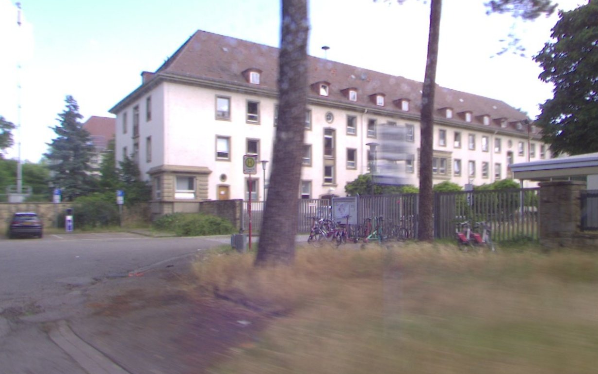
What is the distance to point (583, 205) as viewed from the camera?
14.6 m

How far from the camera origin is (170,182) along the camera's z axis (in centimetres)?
4029

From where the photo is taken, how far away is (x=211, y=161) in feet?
139

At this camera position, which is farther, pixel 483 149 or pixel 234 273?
pixel 483 149

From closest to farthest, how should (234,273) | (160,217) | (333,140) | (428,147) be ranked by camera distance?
1. (234,273)
2. (428,147)
3. (160,217)
4. (333,140)

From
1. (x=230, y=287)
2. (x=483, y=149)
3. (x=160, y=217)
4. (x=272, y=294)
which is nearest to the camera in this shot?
(x=272, y=294)

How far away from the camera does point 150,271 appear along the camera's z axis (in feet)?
43.2

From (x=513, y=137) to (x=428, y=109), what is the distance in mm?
57287

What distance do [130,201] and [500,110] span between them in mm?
58871

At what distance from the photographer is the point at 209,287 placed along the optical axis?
887cm

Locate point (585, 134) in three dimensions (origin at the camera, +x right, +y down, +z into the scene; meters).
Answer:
(19.88, -3.54, 32.31)

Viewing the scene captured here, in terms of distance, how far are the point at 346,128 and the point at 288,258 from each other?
42375mm

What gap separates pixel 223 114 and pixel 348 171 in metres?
14.3

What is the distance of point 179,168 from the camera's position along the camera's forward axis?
40478 millimetres

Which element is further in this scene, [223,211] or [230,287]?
[223,211]

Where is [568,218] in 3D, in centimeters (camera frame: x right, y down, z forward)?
(860, 94, 1474)

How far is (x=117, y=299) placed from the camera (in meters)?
8.96

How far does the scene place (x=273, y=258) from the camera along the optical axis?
346 inches

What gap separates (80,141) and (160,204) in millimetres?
8380

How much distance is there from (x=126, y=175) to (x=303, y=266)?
3895 centimetres

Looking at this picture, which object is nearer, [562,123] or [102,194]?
[562,123]

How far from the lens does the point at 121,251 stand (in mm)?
19086

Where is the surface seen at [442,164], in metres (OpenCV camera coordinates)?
(18.58, -2.77, 60.99)
